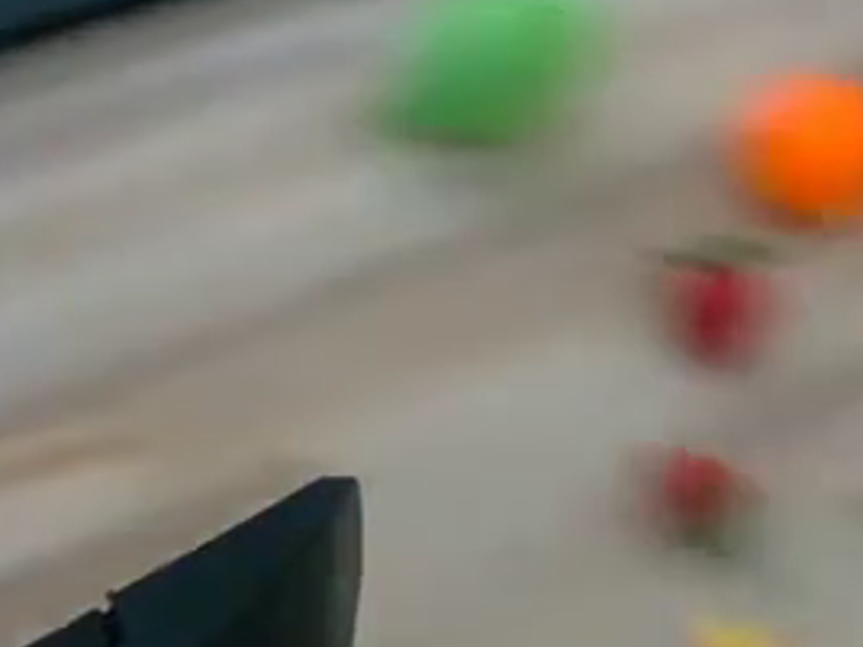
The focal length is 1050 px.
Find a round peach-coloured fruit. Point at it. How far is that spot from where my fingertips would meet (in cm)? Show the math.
Where the fingertips would meet: at (636, 524), depth: about 11.0 cm
Round peach-coloured fruit: at (829, 136), depth: about 35.2 cm
Forward = object depth - fingertip depth = 35.2 - 11.0 = 24.2 cm
Right of the fingertips: about 8.8 cm
Down from the fingertips: about -8.8 cm
Total distance = sqrt(forward^2 + right^2 + down^2) = sqrt(24.2^2 + 8.8^2 + (-8.8)^2) = 27.2 cm
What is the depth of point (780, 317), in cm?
36.2
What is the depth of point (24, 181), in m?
0.37
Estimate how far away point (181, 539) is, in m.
0.33
